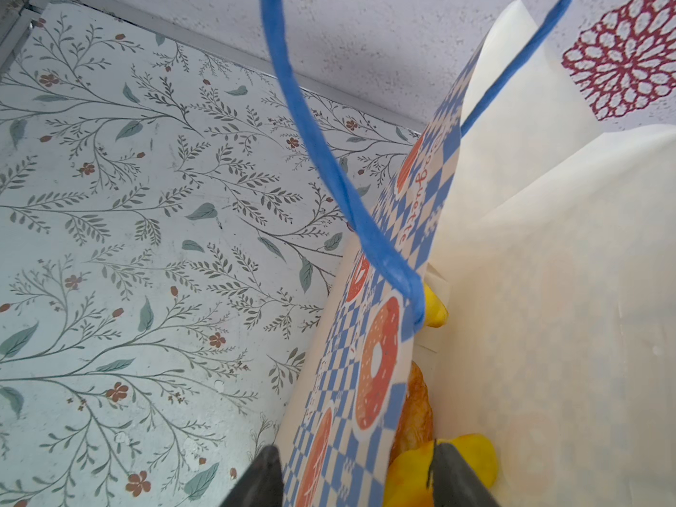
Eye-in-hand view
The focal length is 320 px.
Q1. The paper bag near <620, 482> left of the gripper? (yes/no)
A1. No.

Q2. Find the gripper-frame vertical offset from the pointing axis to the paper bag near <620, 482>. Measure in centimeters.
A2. Down: 7.2cm.

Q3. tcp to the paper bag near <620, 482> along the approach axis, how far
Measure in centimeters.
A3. 4.0cm.

